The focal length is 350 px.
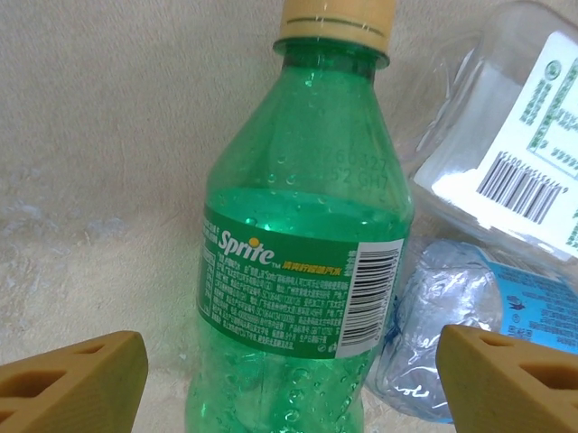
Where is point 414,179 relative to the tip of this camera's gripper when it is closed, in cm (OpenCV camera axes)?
(4.0, -4.5, 1.8)

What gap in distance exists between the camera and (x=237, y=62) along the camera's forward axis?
4.86 inches

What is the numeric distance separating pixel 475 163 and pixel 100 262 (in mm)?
135

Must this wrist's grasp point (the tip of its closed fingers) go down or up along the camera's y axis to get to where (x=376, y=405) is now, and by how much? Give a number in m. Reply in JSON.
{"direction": "down", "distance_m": 0.060}

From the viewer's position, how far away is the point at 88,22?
114 mm

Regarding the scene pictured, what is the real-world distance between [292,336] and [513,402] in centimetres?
4.5

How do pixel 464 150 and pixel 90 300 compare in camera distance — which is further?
pixel 90 300

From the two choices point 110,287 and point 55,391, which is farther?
point 110,287

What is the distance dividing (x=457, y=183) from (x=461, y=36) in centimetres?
6.6

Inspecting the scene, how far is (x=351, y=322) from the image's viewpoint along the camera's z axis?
0.283 ft

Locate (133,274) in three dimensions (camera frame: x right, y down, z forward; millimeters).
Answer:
(-60, 24, 138)

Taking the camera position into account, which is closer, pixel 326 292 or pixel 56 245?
pixel 326 292

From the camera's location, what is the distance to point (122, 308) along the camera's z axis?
141 mm

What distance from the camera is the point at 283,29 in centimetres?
9.1

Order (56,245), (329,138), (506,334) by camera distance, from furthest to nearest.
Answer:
(56,245)
(506,334)
(329,138)

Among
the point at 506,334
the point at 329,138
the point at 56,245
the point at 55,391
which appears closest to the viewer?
the point at 55,391

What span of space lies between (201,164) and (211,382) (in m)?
0.074

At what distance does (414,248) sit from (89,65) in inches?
5.17

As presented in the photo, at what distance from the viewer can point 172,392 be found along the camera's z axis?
15.4 centimetres

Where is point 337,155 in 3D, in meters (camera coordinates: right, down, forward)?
(0.013, -0.014, 0.085)

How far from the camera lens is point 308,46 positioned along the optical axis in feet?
0.293

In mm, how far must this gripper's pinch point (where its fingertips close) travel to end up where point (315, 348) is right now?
11

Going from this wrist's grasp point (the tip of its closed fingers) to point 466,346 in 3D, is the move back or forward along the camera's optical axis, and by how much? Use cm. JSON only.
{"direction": "back", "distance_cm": 1.7}

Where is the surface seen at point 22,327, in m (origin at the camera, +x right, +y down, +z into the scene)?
(-0.104, 0.044, 0.137)

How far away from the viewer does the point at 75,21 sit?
113mm

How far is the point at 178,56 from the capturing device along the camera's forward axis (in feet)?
0.395

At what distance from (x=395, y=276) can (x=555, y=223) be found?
0.061m
